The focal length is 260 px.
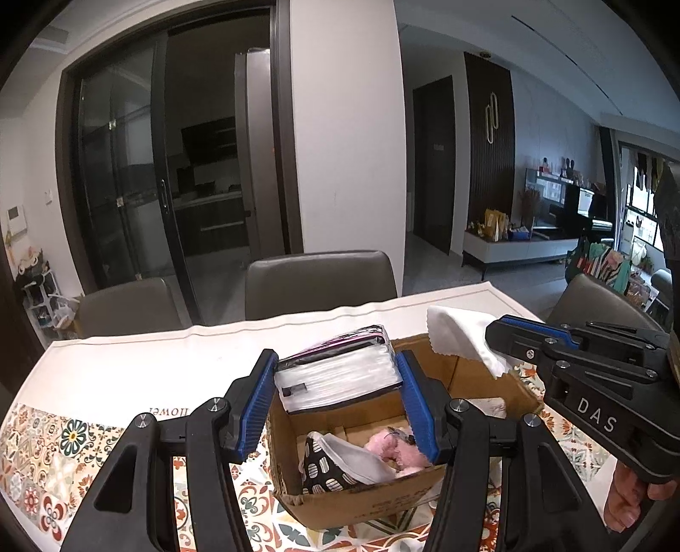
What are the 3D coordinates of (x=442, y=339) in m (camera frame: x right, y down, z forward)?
(0.074, 0.035, 0.170)

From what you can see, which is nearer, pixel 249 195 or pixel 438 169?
pixel 249 195

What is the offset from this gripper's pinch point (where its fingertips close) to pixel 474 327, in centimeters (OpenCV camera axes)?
(8.5, -1.1, 1.4)

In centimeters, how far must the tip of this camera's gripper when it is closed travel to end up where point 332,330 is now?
40.6

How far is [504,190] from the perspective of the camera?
2.21 metres

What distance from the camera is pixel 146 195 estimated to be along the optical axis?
1124 mm

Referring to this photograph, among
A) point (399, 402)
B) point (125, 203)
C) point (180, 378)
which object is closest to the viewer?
point (399, 402)

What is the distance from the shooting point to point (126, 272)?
4.204 ft

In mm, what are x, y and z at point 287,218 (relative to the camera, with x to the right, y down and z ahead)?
(-246, -353, 1272)

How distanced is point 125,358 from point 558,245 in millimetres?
3580

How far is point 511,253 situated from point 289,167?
7.000ft

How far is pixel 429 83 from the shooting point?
221.6 cm

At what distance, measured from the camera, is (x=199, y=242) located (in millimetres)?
2942

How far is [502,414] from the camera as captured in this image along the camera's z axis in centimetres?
20.2

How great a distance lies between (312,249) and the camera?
4.496ft

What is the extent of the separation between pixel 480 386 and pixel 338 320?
1.150ft

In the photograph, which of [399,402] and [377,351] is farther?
[399,402]

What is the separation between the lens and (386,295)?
629 mm

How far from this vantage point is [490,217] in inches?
81.69

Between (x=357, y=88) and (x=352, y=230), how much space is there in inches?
30.16

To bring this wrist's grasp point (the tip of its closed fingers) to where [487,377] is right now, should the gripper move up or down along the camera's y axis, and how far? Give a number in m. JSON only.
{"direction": "down", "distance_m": 0.063}

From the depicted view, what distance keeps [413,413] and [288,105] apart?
132.3 centimetres

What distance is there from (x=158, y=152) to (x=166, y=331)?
3.550ft

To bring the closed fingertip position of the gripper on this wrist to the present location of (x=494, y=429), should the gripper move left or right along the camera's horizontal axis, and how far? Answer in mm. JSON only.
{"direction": "right", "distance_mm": 47}

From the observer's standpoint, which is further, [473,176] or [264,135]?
[473,176]

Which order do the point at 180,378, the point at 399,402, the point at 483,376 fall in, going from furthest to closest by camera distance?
1. the point at 180,378
2. the point at 399,402
3. the point at 483,376

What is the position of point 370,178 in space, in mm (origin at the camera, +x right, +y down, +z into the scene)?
(173, -565, 1254)
